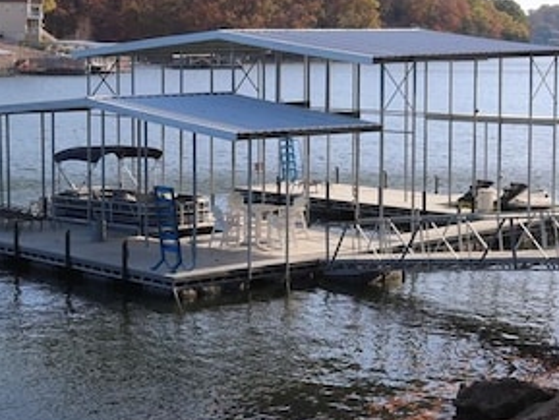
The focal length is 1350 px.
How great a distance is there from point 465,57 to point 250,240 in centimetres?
620

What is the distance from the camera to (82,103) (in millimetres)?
30746

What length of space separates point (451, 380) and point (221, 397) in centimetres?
355

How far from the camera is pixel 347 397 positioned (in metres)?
19.3

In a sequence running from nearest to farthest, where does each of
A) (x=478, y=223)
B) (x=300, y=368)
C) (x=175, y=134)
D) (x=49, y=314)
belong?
(x=300, y=368) < (x=49, y=314) < (x=478, y=223) < (x=175, y=134)

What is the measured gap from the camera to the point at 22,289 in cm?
2734

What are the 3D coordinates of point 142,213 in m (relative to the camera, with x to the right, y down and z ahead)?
(-3.04, 0.09, 29.74)

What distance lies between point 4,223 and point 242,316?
365 inches

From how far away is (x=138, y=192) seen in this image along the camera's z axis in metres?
30.4

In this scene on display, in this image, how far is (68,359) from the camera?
21.6 metres

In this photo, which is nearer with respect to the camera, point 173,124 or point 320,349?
point 320,349

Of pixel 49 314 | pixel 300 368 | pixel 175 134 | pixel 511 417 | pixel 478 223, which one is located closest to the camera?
pixel 511 417

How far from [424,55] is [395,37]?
4.66m

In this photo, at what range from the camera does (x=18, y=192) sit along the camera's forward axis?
43026mm

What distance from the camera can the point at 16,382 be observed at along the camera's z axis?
787 inches

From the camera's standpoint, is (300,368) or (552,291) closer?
(300,368)

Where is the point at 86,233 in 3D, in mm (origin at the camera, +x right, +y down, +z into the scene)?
(-4450, 534, 30855)

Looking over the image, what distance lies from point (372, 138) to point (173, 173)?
23.1 meters

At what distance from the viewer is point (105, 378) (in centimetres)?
2040

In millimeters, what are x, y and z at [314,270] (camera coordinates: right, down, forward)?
(704, 1218, 27479)

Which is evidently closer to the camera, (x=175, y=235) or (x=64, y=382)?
(x=64, y=382)

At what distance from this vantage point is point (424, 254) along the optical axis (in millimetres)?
27125

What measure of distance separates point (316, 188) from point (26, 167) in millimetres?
17864
